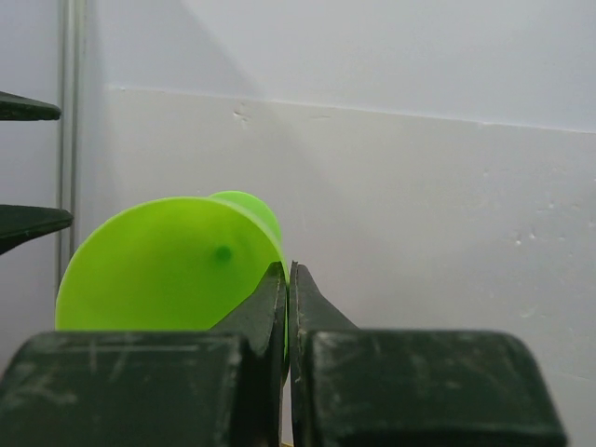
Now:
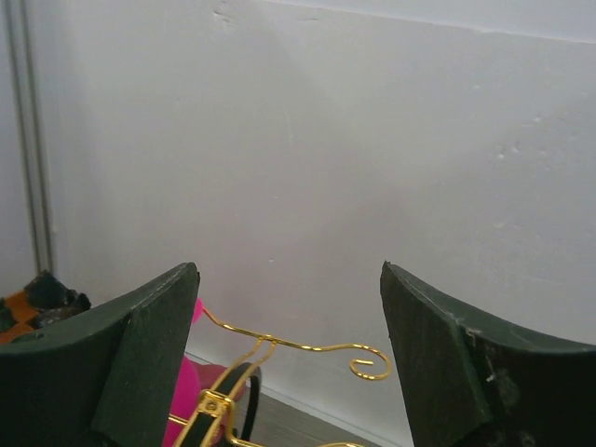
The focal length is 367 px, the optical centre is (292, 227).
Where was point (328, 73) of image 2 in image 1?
[338, 163]
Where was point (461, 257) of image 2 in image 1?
hidden
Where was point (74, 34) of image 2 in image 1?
[113, 133]
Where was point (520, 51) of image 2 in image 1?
[524, 141]
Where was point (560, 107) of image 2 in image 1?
[573, 193]
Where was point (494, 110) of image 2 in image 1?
[505, 196]
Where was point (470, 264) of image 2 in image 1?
hidden
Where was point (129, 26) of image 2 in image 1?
[161, 126]
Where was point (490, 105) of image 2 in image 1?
[500, 192]
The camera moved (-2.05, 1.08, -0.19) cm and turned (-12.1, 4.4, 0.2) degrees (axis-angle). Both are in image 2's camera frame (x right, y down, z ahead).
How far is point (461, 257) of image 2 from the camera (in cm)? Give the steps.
Match in image 1: hidden, so can't triangulate
Depth ≈ 46.1 cm
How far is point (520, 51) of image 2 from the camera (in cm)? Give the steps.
Match in image 1: (524, 141)
Lens distortion: small
Without the rotation = (524, 141) rotated by (12.1, -4.4, -0.2) degrees = (501, 59)
Disparity in x = 501 - 520 = -19 px
Pixels from centre = 501 - 292 = 209 px
Depth = (focal length × move right - pixels from centre × move ahead) / disparity = (367 × (-2.05) - 209 × (-0.19)) / (-19) = (-752.35 - (-39.71)) / (-19) = -712.64 / (-19) = 37.5 cm
